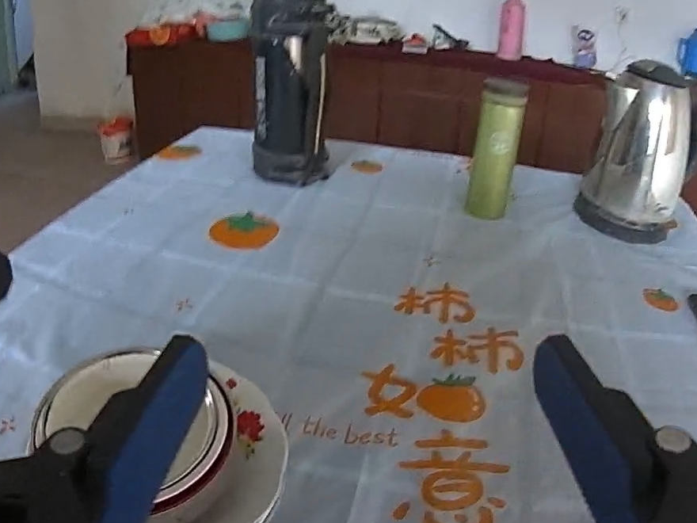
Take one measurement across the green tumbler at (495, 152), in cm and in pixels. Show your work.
Actual span ≈ 19.2 cm
Endpoints: (485, 218), (507, 79)
Span in the image = √((507 - 485)² + (218 - 79)²) = 141 px
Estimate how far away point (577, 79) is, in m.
2.18
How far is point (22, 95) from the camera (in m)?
4.61
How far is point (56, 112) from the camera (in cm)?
346.5
